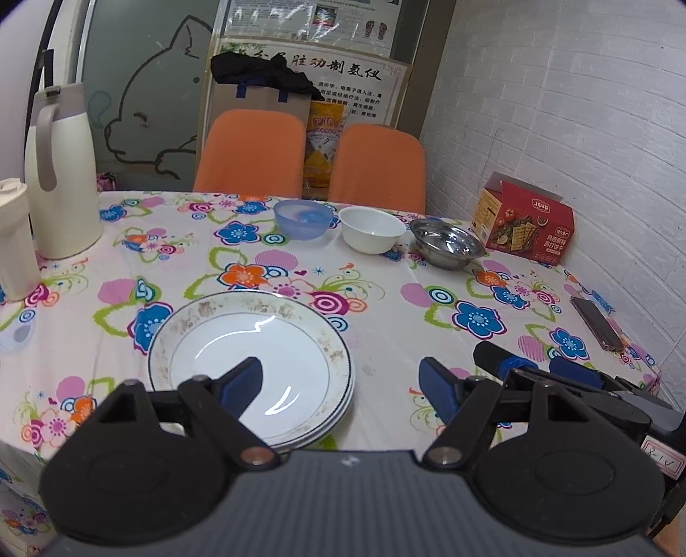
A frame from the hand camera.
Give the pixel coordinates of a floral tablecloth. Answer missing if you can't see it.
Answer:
(386, 283)
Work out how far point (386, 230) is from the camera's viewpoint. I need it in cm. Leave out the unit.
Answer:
57.0
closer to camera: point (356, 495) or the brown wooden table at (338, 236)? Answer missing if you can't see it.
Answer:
missing
